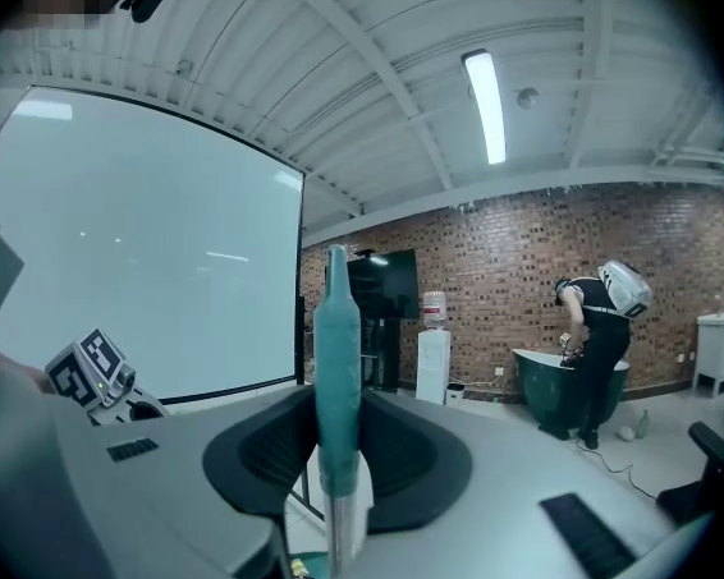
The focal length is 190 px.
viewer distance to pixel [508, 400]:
1.65 m.
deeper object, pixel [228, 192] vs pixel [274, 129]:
Pixel [274, 129].
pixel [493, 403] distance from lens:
1.72 m.
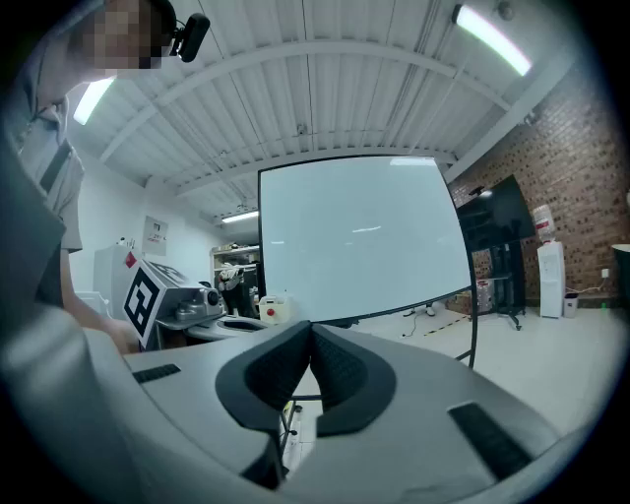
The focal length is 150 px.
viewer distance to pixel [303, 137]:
1.63 m.
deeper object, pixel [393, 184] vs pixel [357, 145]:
Pixel [357, 145].
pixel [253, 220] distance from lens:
3.24 m.
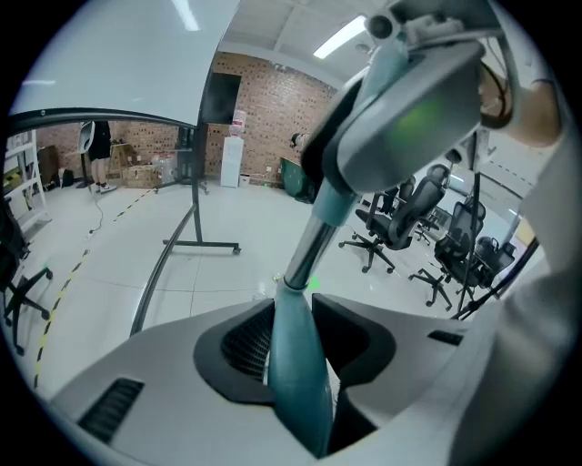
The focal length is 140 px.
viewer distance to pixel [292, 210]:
1.94 m.
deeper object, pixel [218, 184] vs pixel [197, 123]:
Pixel [218, 184].
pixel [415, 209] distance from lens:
0.85 m.
